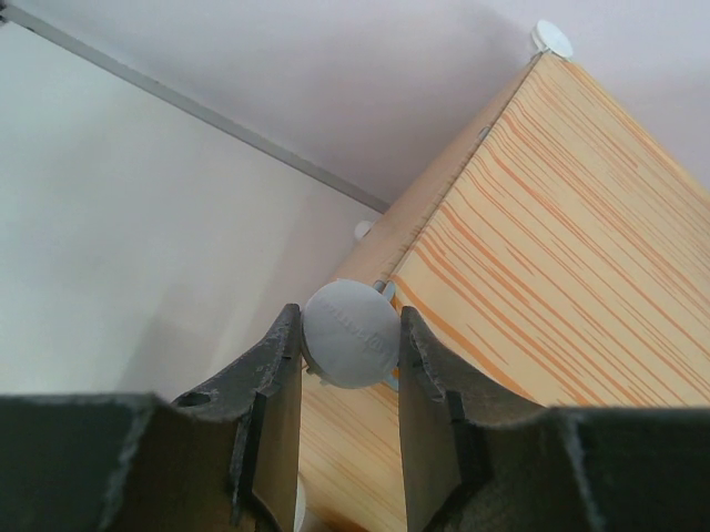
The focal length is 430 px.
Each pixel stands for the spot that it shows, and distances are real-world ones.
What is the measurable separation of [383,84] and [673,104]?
298mm

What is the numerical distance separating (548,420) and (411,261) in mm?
142

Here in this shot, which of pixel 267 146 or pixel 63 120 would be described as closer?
pixel 63 120

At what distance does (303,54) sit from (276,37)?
0.034 m

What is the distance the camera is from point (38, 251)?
0.411 meters

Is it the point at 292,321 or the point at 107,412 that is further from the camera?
the point at 292,321

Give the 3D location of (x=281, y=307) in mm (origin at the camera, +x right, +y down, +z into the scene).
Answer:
(-88, 47, 492)

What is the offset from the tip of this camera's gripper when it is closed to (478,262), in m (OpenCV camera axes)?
(0.058, -0.019, 0.054)

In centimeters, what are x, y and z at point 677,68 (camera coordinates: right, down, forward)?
(29.9, -18.5, 40.2)

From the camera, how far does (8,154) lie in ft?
1.441

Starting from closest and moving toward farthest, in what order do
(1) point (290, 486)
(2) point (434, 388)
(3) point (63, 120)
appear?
(2) point (434, 388), (1) point (290, 486), (3) point (63, 120)

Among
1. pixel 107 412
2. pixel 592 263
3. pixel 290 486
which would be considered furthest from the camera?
pixel 592 263

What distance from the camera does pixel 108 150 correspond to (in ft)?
1.597

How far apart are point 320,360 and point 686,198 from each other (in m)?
0.332

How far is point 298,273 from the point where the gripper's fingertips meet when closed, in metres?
0.378

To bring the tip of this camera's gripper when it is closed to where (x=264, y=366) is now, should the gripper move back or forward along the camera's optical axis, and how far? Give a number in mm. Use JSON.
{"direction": "back", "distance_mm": 57}

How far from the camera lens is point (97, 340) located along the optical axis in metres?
0.399

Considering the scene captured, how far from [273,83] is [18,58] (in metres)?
0.287

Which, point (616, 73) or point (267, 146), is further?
point (267, 146)

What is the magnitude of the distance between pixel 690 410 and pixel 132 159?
55.9 cm

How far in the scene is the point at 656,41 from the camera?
38.8 cm

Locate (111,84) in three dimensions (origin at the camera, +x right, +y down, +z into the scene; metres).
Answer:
(-0.303, -0.222, 0.525)

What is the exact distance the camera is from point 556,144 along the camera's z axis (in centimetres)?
26.5

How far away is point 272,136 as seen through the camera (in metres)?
0.598

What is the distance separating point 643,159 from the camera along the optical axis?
0.313 m

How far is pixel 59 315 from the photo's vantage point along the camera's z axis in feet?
1.297

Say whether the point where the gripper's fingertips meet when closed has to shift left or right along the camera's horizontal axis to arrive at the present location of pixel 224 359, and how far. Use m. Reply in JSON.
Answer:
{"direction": "left", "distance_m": 0.135}
